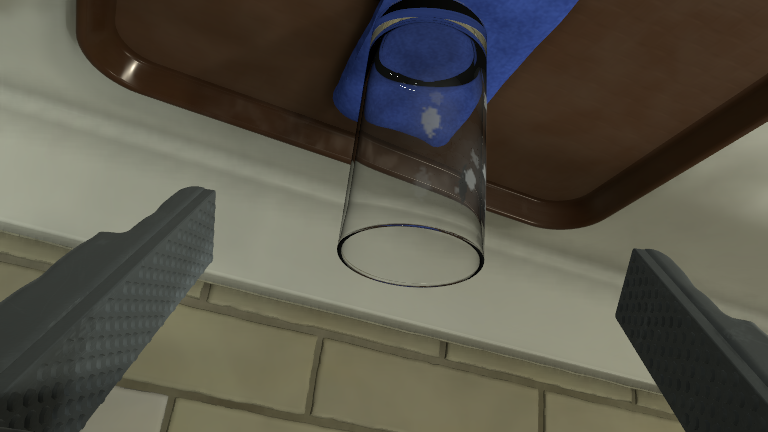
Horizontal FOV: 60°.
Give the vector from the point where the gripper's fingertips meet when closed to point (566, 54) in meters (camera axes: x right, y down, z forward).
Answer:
(0.101, -0.110, 0.197)

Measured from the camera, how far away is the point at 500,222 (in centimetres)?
60.1

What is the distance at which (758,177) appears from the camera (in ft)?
1.623

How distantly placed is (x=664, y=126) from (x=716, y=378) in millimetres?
344

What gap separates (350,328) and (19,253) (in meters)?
0.261

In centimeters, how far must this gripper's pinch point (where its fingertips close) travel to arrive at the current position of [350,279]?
35.6

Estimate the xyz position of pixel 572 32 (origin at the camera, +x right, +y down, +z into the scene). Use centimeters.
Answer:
(11.0, -10.8, 38.9)

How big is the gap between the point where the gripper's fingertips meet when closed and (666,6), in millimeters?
248

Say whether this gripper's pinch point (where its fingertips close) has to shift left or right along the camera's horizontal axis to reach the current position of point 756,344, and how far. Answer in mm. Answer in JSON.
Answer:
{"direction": "right", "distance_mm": 72}

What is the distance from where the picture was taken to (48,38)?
456 mm

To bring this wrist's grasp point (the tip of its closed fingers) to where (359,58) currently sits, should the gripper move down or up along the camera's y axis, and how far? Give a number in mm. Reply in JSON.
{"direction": "up", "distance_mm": 109}

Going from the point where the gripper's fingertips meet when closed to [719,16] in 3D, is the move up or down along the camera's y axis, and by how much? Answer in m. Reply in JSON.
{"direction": "up", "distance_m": 0.122}

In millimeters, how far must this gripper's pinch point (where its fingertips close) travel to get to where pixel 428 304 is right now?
374

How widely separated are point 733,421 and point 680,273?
0.059 meters

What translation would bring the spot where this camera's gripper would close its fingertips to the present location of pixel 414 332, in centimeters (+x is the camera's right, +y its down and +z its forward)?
(1.6, 9.0, 37.3)

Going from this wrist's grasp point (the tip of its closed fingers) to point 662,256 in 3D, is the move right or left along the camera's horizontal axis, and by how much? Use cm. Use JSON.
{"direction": "right", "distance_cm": 7.2}

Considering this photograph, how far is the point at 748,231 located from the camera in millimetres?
562

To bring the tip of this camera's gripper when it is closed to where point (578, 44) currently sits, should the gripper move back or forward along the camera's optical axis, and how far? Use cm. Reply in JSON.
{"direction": "forward", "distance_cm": 18.9}

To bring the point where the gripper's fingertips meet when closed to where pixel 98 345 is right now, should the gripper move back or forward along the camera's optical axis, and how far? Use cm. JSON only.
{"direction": "back", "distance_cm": 7.7}

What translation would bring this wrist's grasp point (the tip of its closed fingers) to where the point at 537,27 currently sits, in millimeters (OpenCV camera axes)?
(74, -117, 161)
